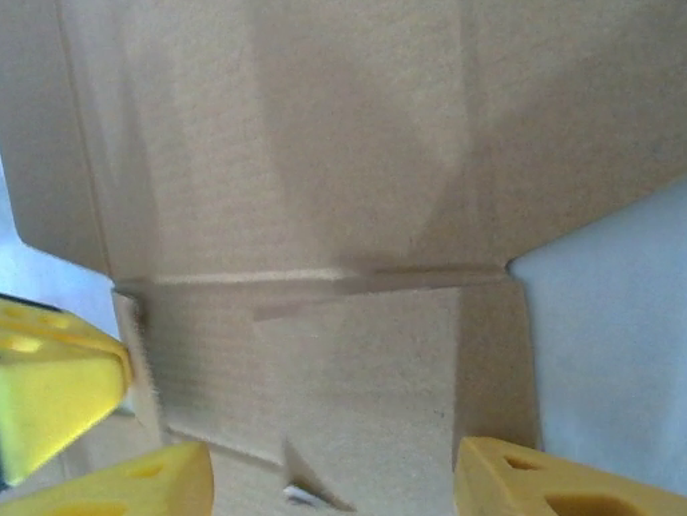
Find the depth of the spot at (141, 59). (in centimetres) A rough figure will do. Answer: 15 centimetres.
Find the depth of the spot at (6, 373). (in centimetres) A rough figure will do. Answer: 13 centimetres.
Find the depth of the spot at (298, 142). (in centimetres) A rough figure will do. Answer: 12 centimetres.
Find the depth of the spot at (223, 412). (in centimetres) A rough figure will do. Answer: 15 centimetres.
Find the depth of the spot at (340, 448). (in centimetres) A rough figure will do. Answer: 12 centimetres.
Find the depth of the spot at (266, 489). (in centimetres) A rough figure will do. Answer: 14 centimetres.
